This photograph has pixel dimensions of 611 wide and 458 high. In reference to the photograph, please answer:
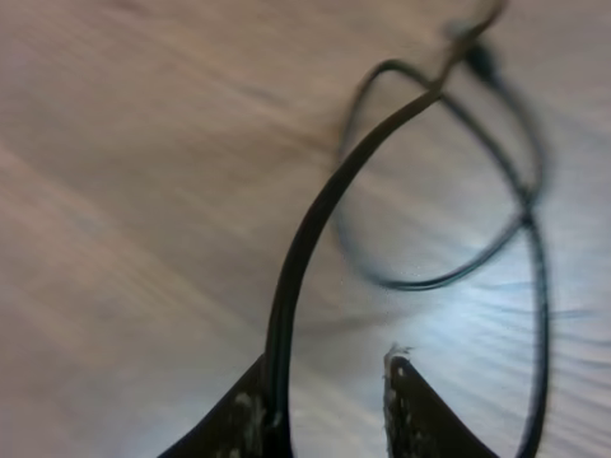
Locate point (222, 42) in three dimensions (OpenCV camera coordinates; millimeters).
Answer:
(-53, -119, 268)

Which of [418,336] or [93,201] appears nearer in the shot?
[418,336]

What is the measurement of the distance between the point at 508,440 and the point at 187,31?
319 mm

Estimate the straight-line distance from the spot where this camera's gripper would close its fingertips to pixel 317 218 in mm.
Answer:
161

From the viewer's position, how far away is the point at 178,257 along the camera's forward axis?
0.259 metres

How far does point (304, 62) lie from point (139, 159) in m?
0.120

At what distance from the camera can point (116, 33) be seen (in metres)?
0.275

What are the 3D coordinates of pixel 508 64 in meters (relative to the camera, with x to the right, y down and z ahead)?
(0.127, -0.104, 0.249)

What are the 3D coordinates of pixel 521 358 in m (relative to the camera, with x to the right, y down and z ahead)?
(0.128, 0.077, 0.234)

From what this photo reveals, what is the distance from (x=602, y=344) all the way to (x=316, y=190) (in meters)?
0.194

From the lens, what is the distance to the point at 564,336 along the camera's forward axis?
0.763 ft

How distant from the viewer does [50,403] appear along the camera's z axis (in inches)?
10.23

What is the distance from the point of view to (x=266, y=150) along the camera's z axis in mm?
259

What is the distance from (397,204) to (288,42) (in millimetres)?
124

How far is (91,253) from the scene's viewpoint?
0.868 ft

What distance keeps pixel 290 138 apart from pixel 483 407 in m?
0.199

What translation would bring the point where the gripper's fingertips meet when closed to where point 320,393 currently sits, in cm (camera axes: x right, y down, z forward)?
(0.2, 6.2, 14.6)

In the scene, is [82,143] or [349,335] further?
[82,143]

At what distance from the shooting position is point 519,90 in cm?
24.7

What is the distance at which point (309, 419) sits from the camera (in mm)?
242

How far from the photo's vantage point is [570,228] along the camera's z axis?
9.33 inches

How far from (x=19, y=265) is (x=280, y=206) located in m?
0.166

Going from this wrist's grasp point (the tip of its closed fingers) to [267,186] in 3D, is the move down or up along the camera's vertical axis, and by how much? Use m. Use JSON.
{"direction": "up", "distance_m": 0.060}

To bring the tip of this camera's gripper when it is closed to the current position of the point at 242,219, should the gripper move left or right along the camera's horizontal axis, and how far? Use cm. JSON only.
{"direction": "left", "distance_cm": 4.5}

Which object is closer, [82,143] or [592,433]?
[592,433]
